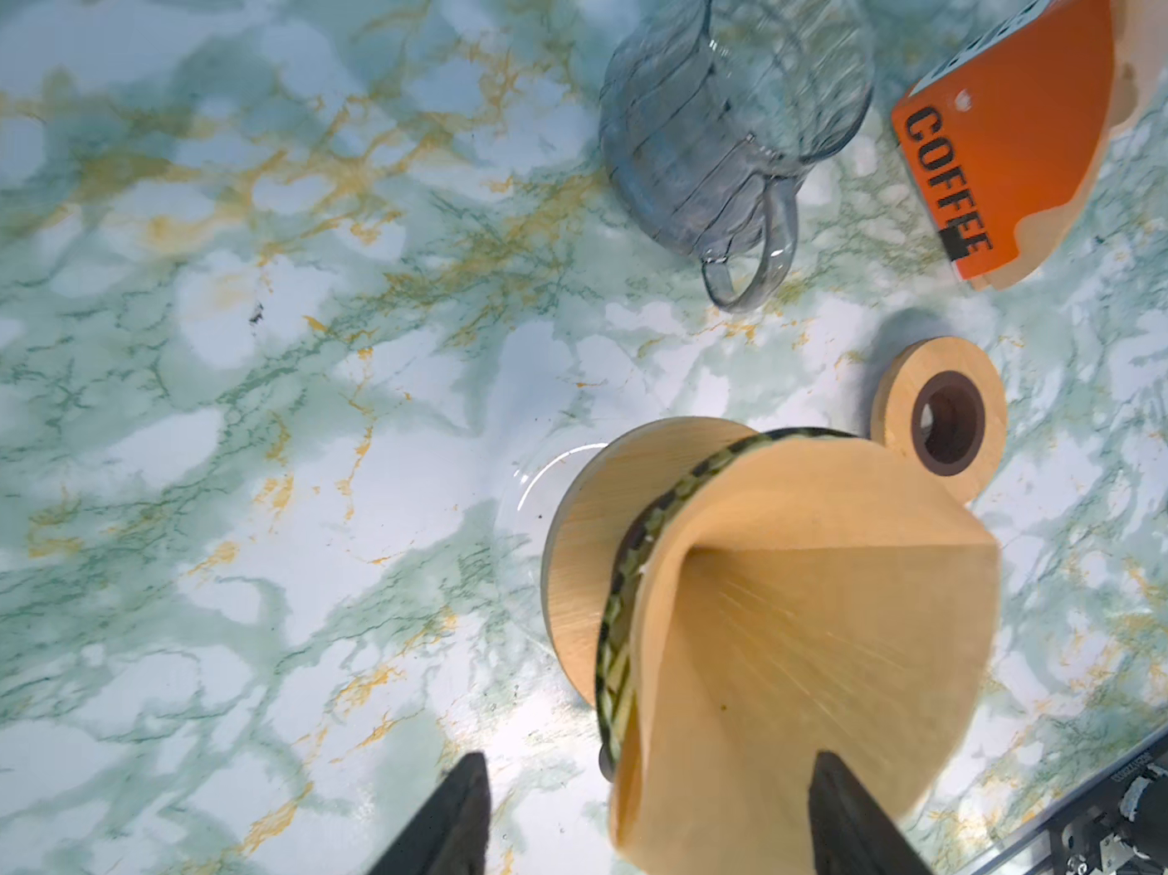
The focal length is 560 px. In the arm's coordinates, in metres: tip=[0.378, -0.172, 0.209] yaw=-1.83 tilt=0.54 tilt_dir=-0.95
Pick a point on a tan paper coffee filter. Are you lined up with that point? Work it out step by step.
Tan paper coffee filter: at (808, 620)
Where the gripper would land: (622, 749)
Offset right in the picture ~ 0.071 m
Offset up in the picture ~ 0.003 m
Picture right, in the arm's axes = (cos(yaw), sin(yaw)) = (cos(-1.83), sin(-1.83)) = (-0.256, -0.967)
Picture up, in the arm's axes = (-sin(yaw), cos(yaw)) = (0.967, -0.256)
Move = offset right * picture right + offset up * picture up = 0.071 * (-0.256, -0.967) + 0.003 * (0.967, -0.256) = (-0.015, -0.069) m
Target = tip + move = (0.378, -0.172) + (-0.015, -0.069) = (0.363, -0.241) m
Length of the move = sqrt((-0.015)**2 + (-0.069)**2) = 0.071 m
Lined up (within 0.02 m)? 0.071 >= 0.02, so no
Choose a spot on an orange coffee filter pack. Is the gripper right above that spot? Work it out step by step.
Orange coffee filter pack: at (1014, 129)
Where the gripper would land: (622, 749)
Offset right in the picture ~ 0.255 m
Offset up in the picture ~ 0.199 m
Picture right, in the arm's axes = (cos(yaw), sin(yaw)) = (cos(-1.83), sin(-1.83)) = (-0.256, -0.967)
Picture up, in the arm's axes = (-sin(yaw), cos(yaw)) = (0.967, -0.256)
Move = offset right * picture right + offset up * picture up = 0.255 * (-0.256, -0.967) + 0.199 * (0.967, -0.256) = (0.127, -0.298) m
Target = tip + move = (0.378, -0.172) + (0.127, -0.298) = (0.505, -0.470) m
Length of the move = sqrt(0.127**2 + (-0.298)**2) = 0.324 m
Lined up (within 0.02 m)? 0.324 >= 0.02, so no
